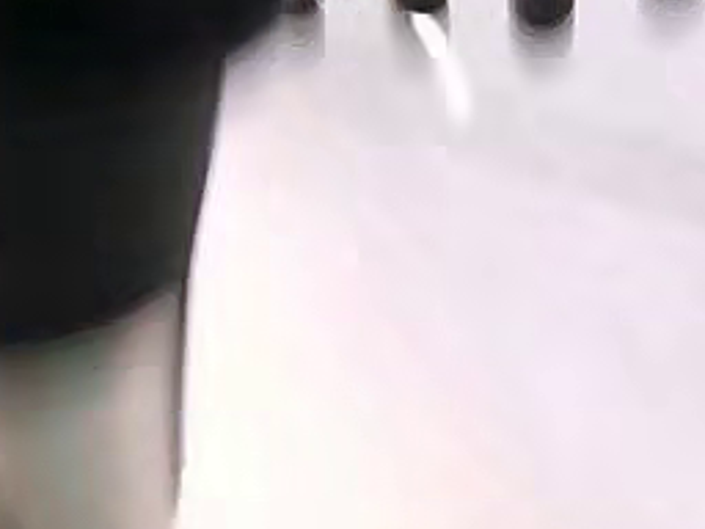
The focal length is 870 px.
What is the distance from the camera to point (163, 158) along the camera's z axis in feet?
0.288

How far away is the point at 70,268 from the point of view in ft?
0.292

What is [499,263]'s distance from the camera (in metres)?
0.708

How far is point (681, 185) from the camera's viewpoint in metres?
0.728

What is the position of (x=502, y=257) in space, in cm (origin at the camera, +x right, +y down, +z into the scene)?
(12.3, -0.6, 71.1)

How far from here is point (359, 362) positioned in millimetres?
700

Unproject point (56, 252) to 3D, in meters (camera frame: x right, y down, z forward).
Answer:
(-0.027, -0.001, 0.088)

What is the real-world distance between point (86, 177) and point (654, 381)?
604mm

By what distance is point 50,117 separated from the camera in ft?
0.256

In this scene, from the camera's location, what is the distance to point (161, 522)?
0.113 m

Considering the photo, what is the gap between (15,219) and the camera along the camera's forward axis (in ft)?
0.278

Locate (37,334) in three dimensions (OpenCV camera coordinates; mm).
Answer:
(-30, 7, 90)

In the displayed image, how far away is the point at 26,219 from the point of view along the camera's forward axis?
3.35 inches
